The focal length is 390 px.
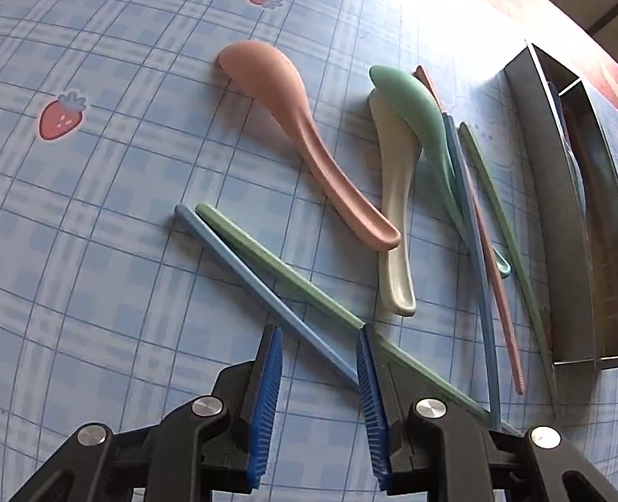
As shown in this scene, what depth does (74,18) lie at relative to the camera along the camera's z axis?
172mm

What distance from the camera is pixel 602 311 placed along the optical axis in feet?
0.822

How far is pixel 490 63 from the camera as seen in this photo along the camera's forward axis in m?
0.294

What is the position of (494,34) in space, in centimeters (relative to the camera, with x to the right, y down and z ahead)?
(19.2, -22.4, 32.1)

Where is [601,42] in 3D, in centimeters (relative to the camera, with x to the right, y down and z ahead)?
(116.9, -82.3, 103.7)

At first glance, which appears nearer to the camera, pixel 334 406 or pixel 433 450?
pixel 433 450

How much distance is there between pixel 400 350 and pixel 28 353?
0.169m

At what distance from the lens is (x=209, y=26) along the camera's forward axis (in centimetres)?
20.1

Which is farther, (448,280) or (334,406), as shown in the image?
(448,280)

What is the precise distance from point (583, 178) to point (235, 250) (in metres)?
0.317

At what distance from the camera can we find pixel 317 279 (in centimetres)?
17.9

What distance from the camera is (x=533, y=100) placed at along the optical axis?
0.262m

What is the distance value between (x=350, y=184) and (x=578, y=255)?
16.2 cm

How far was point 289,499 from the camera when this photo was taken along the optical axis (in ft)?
0.475

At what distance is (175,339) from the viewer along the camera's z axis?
15.0cm

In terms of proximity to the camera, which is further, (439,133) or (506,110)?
(506,110)

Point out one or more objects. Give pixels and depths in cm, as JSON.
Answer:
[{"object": "blue chopstick", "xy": [267, 293], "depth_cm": 16.5}, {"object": "tabletop", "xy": [39, 221], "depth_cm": 14.2}]

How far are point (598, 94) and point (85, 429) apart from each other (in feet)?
2.012
